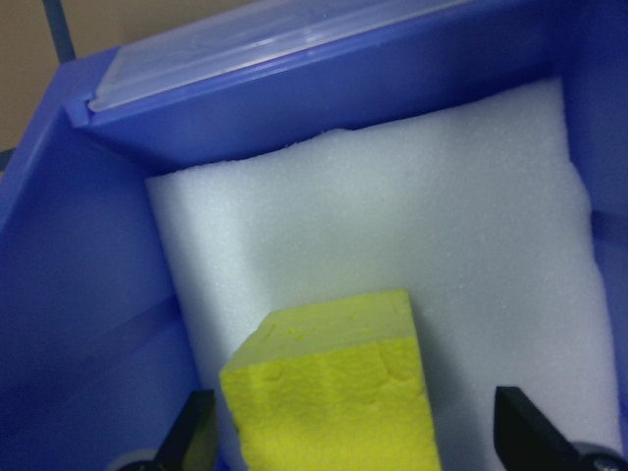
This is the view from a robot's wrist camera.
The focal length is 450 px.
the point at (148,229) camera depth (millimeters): 190
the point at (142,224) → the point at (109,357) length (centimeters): 5.5
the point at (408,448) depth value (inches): 5.0
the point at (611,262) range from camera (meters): 0.160
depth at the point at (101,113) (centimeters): 15.3
